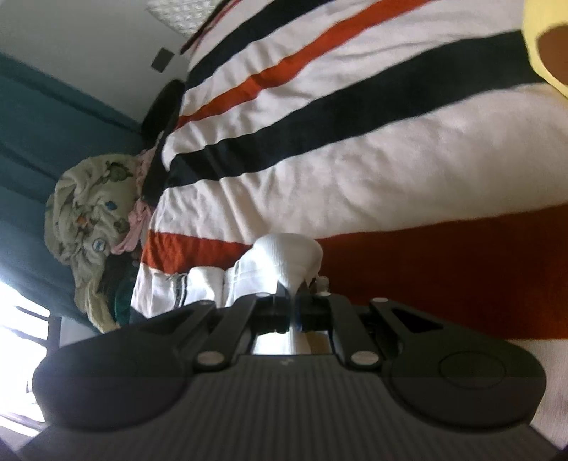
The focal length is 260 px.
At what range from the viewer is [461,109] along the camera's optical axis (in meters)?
0.185

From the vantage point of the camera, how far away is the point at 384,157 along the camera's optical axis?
0.238 meters

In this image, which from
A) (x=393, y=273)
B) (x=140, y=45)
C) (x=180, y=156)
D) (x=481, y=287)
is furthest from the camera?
(x=140, y=45)

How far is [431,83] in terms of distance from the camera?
214 mm

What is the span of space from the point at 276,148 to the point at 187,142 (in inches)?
12.23

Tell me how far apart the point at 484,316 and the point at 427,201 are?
0.103 m

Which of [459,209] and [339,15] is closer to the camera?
[459,209]

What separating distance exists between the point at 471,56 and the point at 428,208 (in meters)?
0.172

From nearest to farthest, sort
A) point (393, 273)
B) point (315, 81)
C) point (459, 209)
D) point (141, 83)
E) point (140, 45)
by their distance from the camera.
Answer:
1. point (459, 209)
2. point (393, 273)
3. point (315, 81)
4. point (140, 45)
5. point (141, 83)

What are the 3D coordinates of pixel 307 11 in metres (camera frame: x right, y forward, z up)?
(0.038, 0.433, 0.446)

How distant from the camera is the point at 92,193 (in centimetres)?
101.7

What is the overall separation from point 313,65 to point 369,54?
4.51 inches

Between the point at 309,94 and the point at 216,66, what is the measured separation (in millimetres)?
462

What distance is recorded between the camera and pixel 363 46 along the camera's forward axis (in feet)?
0.996

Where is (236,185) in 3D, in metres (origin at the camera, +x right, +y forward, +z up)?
(-0.082, 0.402, 0.055)

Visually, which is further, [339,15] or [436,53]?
[339,15]

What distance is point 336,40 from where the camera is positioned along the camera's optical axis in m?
0.356

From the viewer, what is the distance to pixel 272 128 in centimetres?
40.1

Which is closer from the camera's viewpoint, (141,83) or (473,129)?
(473,129)

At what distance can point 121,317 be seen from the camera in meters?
1.000

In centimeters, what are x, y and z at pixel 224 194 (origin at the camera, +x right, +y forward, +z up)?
(-10.8, 43.1, 4.4)

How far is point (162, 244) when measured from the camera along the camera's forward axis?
52.6 cm

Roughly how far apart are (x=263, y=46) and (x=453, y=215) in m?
0.569
